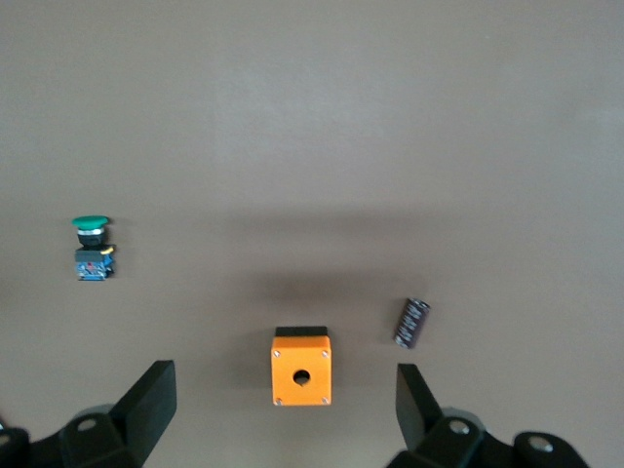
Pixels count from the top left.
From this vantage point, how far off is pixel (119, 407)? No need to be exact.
The z-distance from the camera to pixel (119, 407) is 12 cm.
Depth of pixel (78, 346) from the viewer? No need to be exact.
The z-distance from the camera to pixel (78, 346) is 52 cm.
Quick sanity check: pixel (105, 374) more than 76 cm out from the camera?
Nope
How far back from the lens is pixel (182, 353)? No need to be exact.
Measured from the camera, pixel (182, 353) is 52 cm away.
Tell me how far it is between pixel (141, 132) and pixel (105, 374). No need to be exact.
Pixel (105, 374) lies at a distance from pixel (141, 132) of about 34 cm.
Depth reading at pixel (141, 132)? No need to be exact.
The camera sees pixel (141, 132) at a depth of 46 cm.
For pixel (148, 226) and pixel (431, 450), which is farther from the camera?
Between pixel (431, 450) and pixel (148, 226), the one that lies farther from the camera is pixel (148, 226).
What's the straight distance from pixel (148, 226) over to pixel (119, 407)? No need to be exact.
The Euclidean distance from pixel (148, 226) to pixel (119, 407) measures 40 cm.
